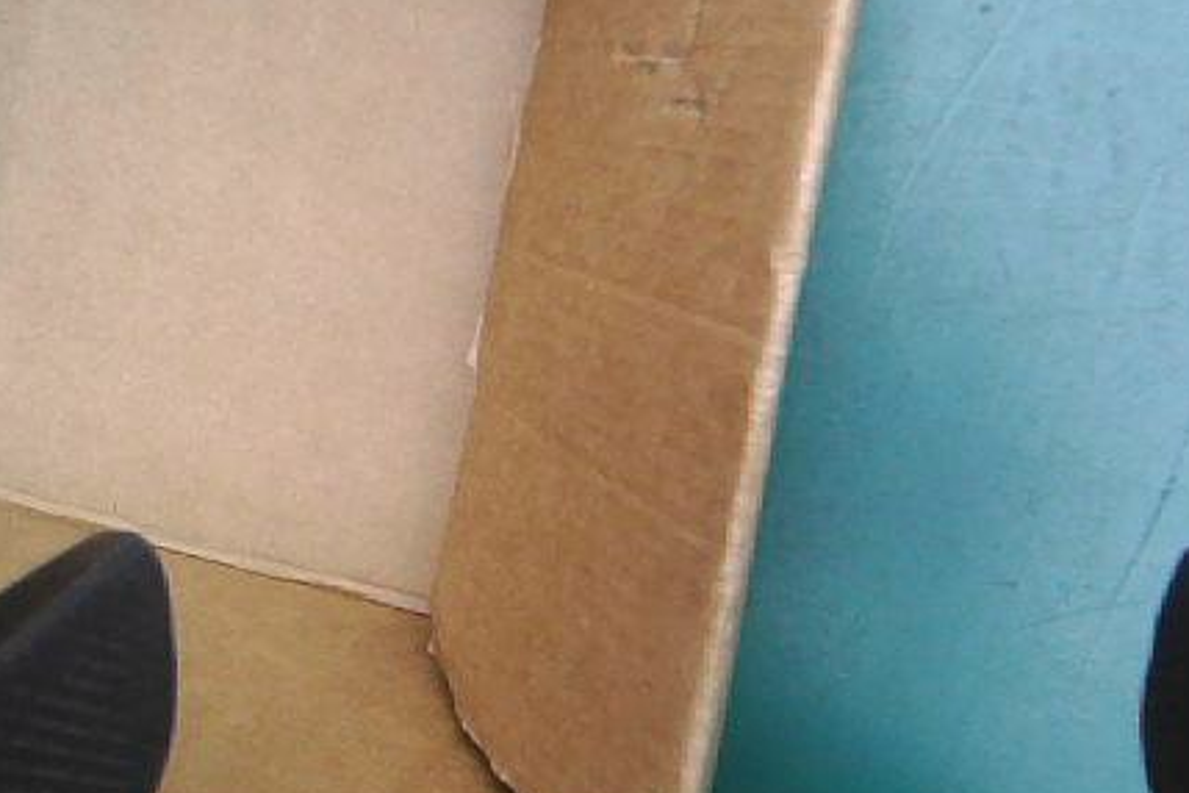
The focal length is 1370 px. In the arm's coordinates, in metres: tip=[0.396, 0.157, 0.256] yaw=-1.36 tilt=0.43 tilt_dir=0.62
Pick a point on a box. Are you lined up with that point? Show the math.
Box: at (303, 195)
Where the gripper would land: (739, 529)
Error right in the picture: about -0.108 m
Error up in the picture: about 0.054 m
Picture right, in the arm's axes = (cos(yaw), sin(yaw)) = (cos(-1.36), sin(-1.36)) = (0.209, -0.978)
Picture up, in the arm's axes = (-sin(yaw), cos(yaw)) = (0.978, 0.209)
Move = error right * picture right + error up * picture up = -0.108 * (0.209, -0.978) + 0.054 * (0.978, 0.209) = (0.030, 0.117) m
New position = tip + move = (0.396, 0.157) + (0.030, 0.117) = (0.426, 0.274) m
Length of the move = sqrt(0.030^2 + 0.117^2) = 0.121 m
Lined up (within 0.02 m)? 0.121 >= 0.02, so no
